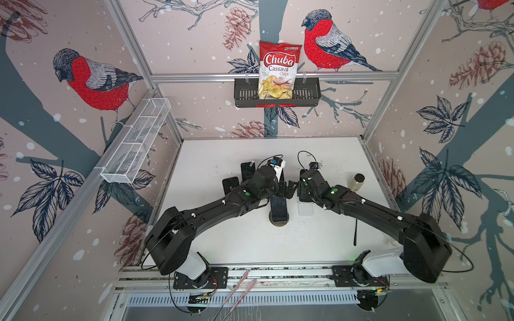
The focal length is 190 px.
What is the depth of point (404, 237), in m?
0.428
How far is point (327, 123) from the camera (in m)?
1.215
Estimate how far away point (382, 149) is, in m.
1.110
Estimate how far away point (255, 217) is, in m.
0.903
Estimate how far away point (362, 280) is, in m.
0.656
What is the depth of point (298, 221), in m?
0.892
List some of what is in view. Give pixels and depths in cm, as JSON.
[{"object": "round wooden phone stand", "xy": [279, 224], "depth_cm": 87.6}, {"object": "pink tongs", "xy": [243, 279], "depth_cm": 72.3}]
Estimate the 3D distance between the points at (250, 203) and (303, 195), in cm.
27.1
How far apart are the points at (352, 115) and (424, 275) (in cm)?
90.7
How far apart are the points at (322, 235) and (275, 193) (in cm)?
32.5
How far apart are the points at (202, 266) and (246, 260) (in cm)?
23.0
